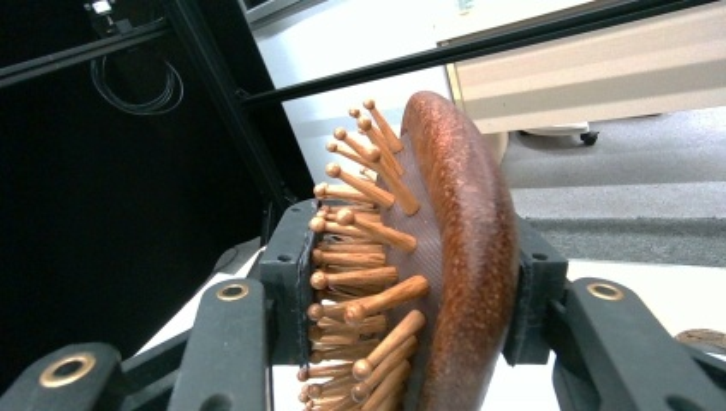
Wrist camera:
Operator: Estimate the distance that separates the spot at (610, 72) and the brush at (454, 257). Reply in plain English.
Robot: I get 127.1 cm.
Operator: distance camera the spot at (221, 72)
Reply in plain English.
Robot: About 131.1 cm.
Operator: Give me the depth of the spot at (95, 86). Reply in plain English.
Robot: The spot at (95, 86) sits about 114.7 cm away.
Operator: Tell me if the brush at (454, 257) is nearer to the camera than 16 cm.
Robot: yes
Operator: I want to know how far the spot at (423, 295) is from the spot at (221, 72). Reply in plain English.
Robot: That's roughly 141.9 cm.
